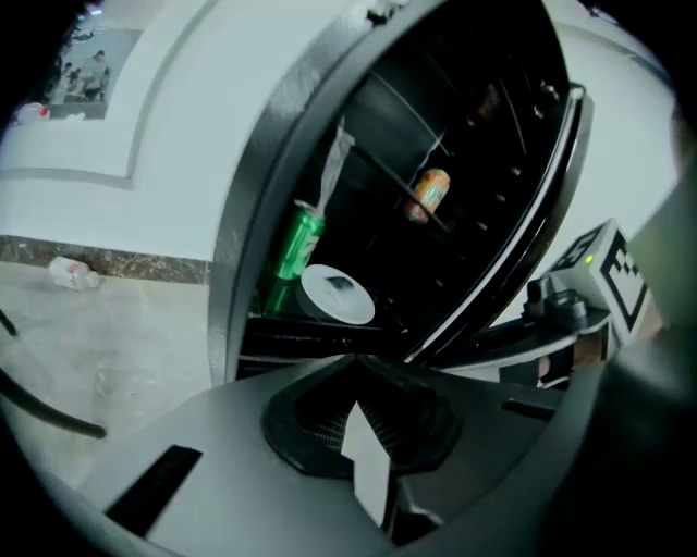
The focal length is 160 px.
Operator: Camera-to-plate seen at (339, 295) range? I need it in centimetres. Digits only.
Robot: 27.6
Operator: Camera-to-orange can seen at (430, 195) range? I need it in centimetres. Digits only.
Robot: 28.9
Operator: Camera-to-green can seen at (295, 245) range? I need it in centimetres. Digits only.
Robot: 21.6
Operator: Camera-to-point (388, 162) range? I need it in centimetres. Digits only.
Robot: 33.1
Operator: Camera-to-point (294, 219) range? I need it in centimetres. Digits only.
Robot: 20.3
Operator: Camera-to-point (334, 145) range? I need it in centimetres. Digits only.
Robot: 10.6
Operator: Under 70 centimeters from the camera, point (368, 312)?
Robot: Yep
